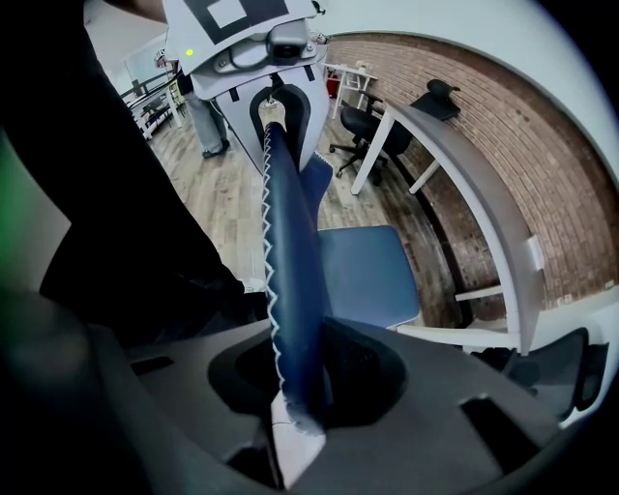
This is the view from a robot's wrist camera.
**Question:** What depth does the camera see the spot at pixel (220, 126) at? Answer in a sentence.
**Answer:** As far as I can tell, the spot at pixel (220, 126) is 1047 mm from the camera.

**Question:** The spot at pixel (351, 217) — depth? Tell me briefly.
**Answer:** The depth at the spot at pixel (351, 217) is 1066 mm.

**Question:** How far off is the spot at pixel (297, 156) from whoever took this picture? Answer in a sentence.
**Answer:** The estimated depth of the spot at pixel (297, 156) from the camera is 139 mm.

